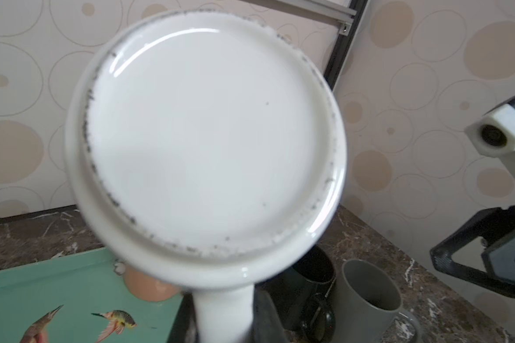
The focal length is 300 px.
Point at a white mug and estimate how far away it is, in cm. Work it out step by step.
Pixel: (205, 150)
Edge pixels: (120, 257), (339, 114)
Span in the image = sqrt((339 - 120)**2 + (257 - 114)**2) = 262 px
Physical span ~ 6.6 cm
Depth = focal length * physical span / span in the image = 300 * 6.6 / 262 = 7.6 cm
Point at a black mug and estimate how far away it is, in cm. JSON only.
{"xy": [299, 290], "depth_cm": 40.5}
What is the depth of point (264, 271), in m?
0.066
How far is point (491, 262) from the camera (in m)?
0.188
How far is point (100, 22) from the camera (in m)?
0.467
